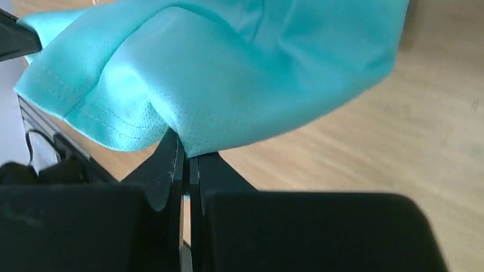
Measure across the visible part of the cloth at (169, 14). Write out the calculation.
True span ≈ 23.4 cm
Opposite edges: (33, 14), (404, 14)
Span in pixels = 404 - 33 = 371 px
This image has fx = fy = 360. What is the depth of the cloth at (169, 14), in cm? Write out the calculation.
Depth = focal length * true span / span in pixels = 360 * 23.4 / 371 = 22.7 cm
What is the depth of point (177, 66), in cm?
14.3
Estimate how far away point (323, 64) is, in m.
0.201
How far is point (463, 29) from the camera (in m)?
0.167
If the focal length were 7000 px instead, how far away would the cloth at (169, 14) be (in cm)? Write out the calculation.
Depth = focal length * true span / span in pixels = 7000 * 23.4 / 371 = 441.5 cm
